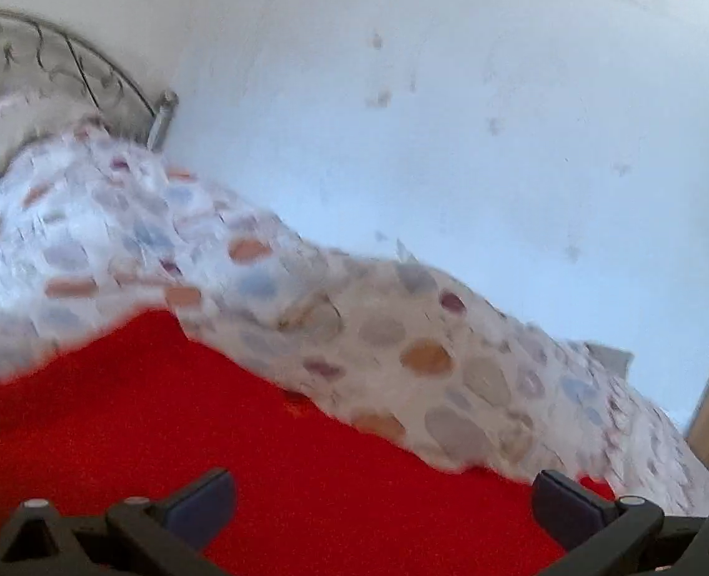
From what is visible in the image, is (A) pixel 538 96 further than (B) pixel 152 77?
No

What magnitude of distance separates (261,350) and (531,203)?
113.9 cm

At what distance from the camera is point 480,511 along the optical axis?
25.6cm

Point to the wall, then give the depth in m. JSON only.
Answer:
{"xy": [473, 115], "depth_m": 1.394}

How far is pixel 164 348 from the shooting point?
1.027 ft

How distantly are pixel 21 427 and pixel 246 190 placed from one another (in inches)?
61.02

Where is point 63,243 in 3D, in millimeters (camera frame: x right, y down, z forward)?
(-362, -69, 495)

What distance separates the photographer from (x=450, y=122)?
142.0cm

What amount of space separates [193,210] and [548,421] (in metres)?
0.608

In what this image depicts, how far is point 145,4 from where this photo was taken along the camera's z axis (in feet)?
4.701

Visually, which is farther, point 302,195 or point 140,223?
point 302,195

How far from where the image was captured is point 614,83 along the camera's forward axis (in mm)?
1235

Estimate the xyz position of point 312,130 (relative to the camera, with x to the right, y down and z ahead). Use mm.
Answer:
(-151, -563, 1576)

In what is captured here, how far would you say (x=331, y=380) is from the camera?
421 millimetres

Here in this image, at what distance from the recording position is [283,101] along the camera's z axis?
1614 millimetres

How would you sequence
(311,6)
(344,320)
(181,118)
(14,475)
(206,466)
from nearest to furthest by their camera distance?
1. (14,475)
2. (206,466)
3. (344,320)
4. (311,6)
5. (181,118)

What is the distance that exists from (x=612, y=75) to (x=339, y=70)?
3.052 ft

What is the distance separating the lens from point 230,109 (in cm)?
169.1
